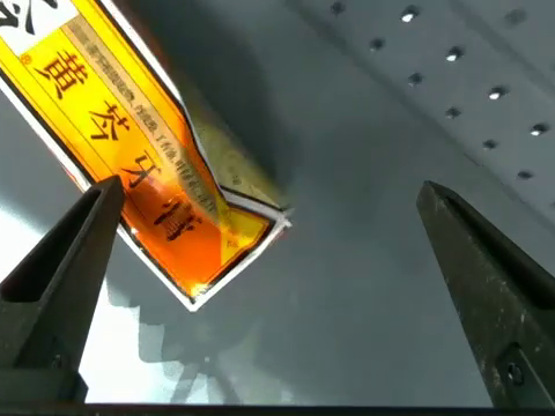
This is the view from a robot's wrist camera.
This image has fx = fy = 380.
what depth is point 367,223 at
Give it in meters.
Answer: approx. 0.187 meters
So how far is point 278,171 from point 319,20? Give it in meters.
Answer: approx. 0.073 meters
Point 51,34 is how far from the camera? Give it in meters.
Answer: approx. 0.123 meters
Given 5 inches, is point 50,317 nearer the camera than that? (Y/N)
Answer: Y
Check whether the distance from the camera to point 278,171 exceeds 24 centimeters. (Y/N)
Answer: N
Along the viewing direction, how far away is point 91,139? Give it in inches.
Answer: approx. 5.1 inches
